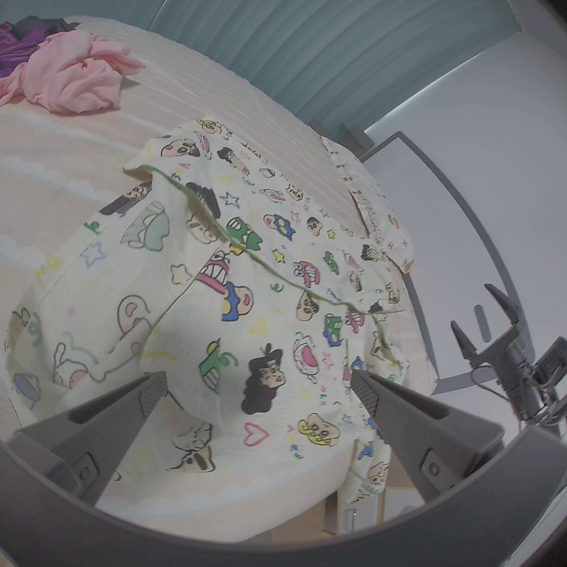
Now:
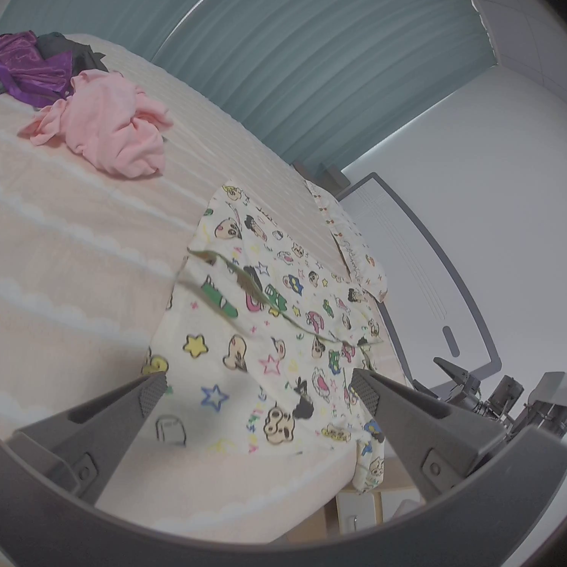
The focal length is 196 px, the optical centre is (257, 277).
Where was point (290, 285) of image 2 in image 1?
[275, 226]
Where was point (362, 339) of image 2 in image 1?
[376, 305]
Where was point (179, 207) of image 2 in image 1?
[129, 134]
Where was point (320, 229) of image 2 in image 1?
[335, 184]
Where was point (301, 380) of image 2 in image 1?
[272, 348]
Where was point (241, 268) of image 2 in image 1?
[183, 185]
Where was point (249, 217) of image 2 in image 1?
[226, 149]
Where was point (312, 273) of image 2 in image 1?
[313, 220]
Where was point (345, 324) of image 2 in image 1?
[353, 284]
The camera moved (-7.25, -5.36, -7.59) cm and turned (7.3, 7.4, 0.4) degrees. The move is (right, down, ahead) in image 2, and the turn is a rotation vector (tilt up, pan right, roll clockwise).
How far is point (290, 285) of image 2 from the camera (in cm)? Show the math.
In image 1: (275, 226)
Lens distortion: small
Corrected for the turn = (275, 226) rotated by (-7.3, -7.4, -0.4) degrees = (249, 252)
Parallax in x = 249 - 290 = -41 px
Pixels from centre = 249 - 257 = -8 px
Depth = (focal length × move right - pixels from centre × move ahead) / parallax = (196 × (-7.25) - (-8) × (-7.59)) / (-41) = (-1421 - 60.72) / (-41) = -1481.72 / (-41) = 36.1 cm
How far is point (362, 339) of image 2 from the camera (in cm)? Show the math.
In image 1: (376, 305)
Lens distortion: too large to triangulate
Estimated depth ≈ 41.1 cm
